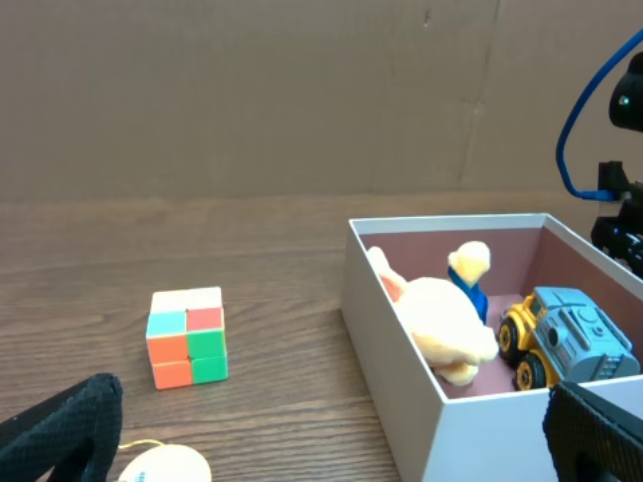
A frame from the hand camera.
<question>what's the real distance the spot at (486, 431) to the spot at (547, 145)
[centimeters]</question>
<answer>Estimated: 58.4 cm.</answer>
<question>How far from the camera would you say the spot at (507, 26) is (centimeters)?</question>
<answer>Maybe 56.9 cm.</answer>
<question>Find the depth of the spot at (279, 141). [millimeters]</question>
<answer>That's 586 mm.</answer>
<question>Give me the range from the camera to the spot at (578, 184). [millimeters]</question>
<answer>It's 718 mm away.</answer>
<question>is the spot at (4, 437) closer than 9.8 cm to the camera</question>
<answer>yes</answer>
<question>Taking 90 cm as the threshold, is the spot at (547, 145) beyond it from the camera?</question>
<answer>no</answer>
